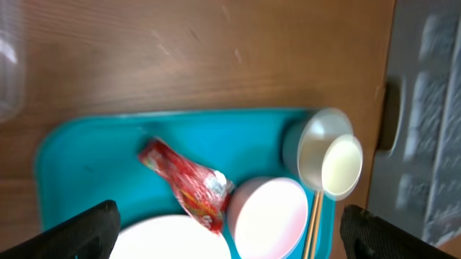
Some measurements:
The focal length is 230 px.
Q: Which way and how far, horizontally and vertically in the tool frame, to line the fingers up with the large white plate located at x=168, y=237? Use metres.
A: 0.076 metres left, then 0.169 metres down
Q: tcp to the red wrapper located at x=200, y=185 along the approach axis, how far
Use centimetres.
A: Roughly 16.0 centimetres
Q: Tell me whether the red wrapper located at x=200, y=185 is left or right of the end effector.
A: Left
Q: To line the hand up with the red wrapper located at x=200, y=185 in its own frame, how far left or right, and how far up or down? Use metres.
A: 0.038 metres left, then 0.117 metres down
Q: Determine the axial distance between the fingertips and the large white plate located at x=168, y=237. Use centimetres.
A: Roughly 12.7 centimetres
